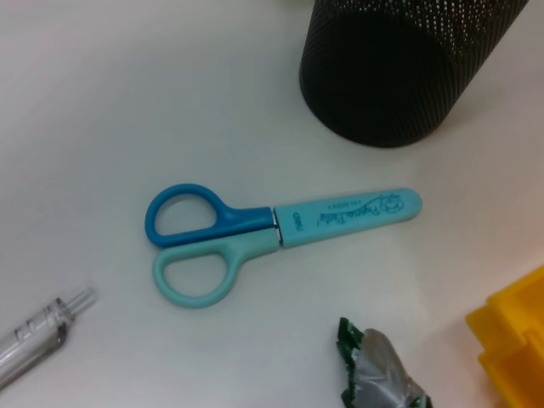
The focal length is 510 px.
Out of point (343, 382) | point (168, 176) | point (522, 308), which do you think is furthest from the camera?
point (168, 176)

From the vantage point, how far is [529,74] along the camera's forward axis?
0.28 m

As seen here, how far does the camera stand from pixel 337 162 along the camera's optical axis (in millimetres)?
247

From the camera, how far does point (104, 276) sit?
213 mm

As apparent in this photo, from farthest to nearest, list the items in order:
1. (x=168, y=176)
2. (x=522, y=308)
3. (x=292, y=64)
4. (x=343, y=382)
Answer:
(x=292, y=64)
(x=168, y=176)
(x=343, y=382)
(x=522, y=308)

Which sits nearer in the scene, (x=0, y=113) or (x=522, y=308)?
(x=522, y=308)

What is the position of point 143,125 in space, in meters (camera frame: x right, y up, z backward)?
(-0.063, 0.038, -0.244)

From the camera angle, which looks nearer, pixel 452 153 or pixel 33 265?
pixel 33 265

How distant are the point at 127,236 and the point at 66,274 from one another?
2.8cm

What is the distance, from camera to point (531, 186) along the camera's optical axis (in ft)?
0.83

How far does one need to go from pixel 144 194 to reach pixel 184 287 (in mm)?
47

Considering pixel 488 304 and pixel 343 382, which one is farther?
pixel 343 382

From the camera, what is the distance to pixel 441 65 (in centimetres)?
20.0

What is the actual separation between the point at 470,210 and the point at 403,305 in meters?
0.06

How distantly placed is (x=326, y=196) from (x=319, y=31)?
0.238 ft

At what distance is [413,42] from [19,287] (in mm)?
179

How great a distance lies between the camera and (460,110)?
267 mm

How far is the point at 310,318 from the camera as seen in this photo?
21.5 centimetres

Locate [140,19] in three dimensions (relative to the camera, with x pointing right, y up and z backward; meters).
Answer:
(-0.071, 0.096, -0.269)

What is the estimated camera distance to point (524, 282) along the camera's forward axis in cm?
15.6

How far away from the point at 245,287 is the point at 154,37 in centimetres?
13.9

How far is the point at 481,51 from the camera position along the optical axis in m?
0.20

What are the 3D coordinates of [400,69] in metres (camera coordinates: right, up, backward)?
(0.048, 0.053, -0.202)
